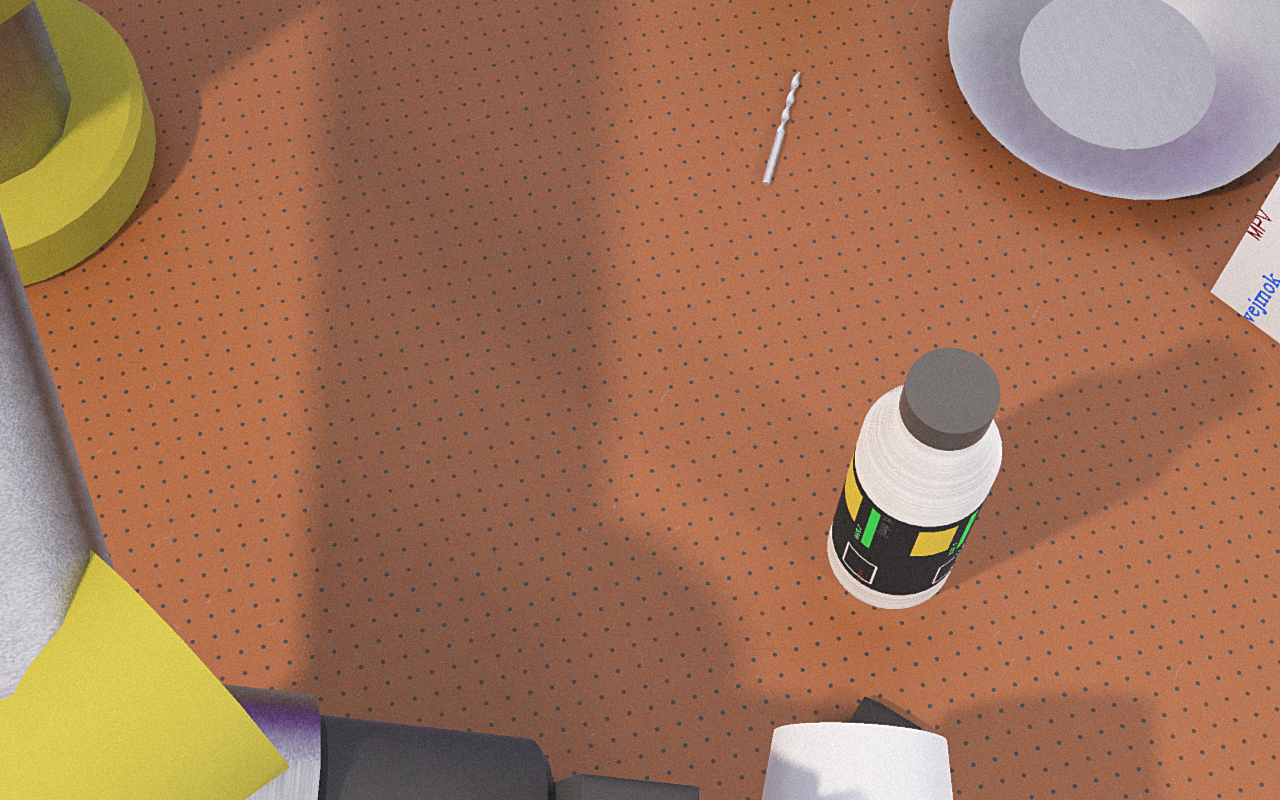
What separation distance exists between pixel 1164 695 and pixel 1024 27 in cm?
29.4

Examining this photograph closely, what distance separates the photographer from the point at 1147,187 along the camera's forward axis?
0.794 metres

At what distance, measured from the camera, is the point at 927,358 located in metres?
0.622

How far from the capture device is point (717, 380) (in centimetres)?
76.9

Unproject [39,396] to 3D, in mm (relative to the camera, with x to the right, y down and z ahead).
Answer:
(-158, -1, 520)

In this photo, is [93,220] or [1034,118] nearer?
[93,220]

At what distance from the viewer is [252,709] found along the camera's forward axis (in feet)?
1.750

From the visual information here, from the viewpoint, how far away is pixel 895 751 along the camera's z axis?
0.586m

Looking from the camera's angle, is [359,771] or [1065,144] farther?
[1065,144]

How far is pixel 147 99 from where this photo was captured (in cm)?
79.9

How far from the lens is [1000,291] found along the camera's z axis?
79.0 cm

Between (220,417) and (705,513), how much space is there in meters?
0.189

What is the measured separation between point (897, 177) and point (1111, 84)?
0.337 ft

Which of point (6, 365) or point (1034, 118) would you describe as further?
point (1034, 118)

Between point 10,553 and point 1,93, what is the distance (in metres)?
0.272

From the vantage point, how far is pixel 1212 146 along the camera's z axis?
0.810m

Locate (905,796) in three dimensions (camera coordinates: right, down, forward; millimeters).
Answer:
(78, 117, 582)
